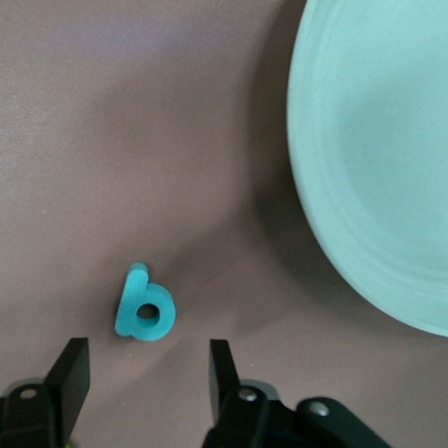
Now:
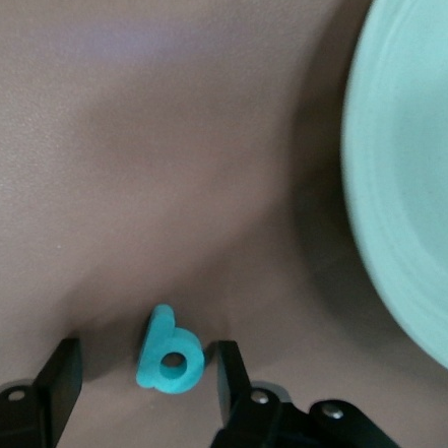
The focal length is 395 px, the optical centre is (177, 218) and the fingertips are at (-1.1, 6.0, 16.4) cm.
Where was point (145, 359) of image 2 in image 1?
[122, 311]
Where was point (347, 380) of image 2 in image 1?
[303, 330]
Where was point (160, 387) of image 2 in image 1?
[136, 335]
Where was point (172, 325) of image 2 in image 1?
[145, 280]
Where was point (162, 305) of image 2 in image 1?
[137, 263]
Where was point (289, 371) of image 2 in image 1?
[257, 333]
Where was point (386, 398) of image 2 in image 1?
[337, 345]
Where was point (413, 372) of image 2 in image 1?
[357, 318]
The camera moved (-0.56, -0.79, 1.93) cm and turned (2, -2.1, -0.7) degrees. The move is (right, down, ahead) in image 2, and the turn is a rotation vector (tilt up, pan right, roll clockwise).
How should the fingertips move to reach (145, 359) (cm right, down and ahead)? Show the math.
Same point in image 1: (122, 311)
Lens distortion: small
Without the rotation = (122, 311) rotated by (-2, 2.1, 0.7) degrees = (135, 325)
Disparity in y = 325 − 359 = -34 px
Pixels from centre = 325 − 218 = 107 px
Depth = (focal length × move down − pixels from centre × move ahead) ÷ disparity = (395 × (-0.79) − 107 × 1.93) ÷ (-34) = (-312.05 − 206.51) ÷ (-34) = -518.56 ÷ (-34) = 15.3 cm
Right of the camera = (x − centre x) × depth ÷ focal length = (145 − 177) × 15.3 ÷ 395 = -1.2 cm
Down from the camera = (y − centre y) × depth ÷ focal length = (359 − 218) × 15.3 ÷ 395 = 5.5 cm
Offset = (right, down, depth) − fingertips = (-1.2, 5.5, 15.3) − (-1.1, 6.0, 16.4) = (-0.1, -0.5, -1.1) cm
Would the fingertips close on that exact spot? yes
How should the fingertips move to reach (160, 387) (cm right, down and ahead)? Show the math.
Same point in image 1: (136, 335)
Lens distortion: small
Without the rotation = (136, 335) rotated by (-2, 2.1, 0.7) degrees = (149, 349)
Disparity in y = 349 − 387 = -38 px
Pixels from centre = 349 − 218 = 131 px
Depth = (focal length × move down − pixels from centre × move ahead) ÷ disparity = (395 × (-0.79) − 131 × 1.93) ÷ (-38) = (-312.05 − 252.83) ÷ (-38) = -564.88 ÷ (-38) = 14.9 cm
Right of the camera = (x − centre x) × depth ÷ focal length = (160 − 177) × 14.9 ÷ 395 = -0.6 cm
Down from the camera = (y − centre y) × depth ÷ focal length = (387 − 218) × 14.9 ÷ 395 = 6.4 cm
Offset = (right, down, depth) − fingertips = (-0.6, 6.4, 14.9) − (-1.1, 6.0, 16.4) = (0.5, 0.4, -1.5) cm
Would the fingertips close on that exact spot? yes
